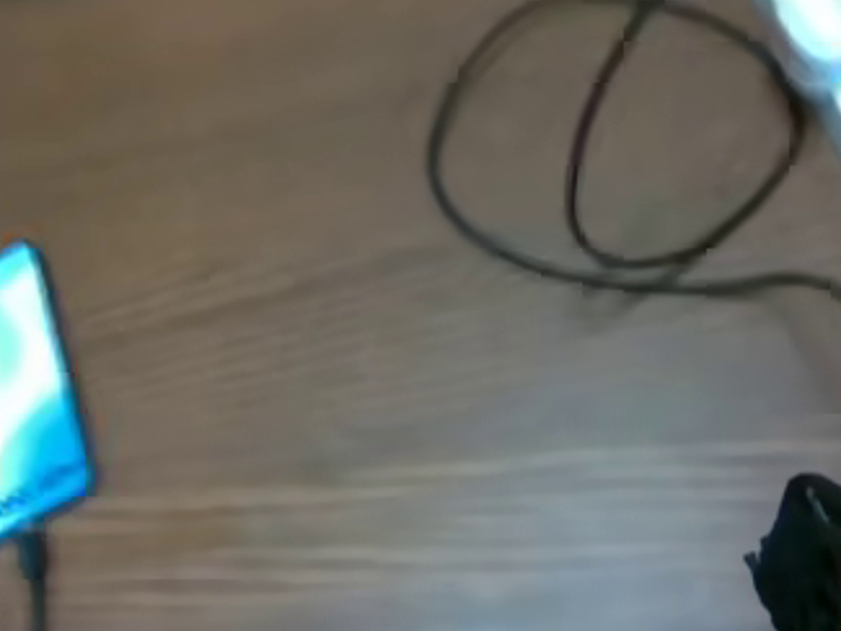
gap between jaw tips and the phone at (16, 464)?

about 14.5 inches

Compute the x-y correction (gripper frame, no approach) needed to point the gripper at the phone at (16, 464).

left 6.8 inches; down 8.3 inches

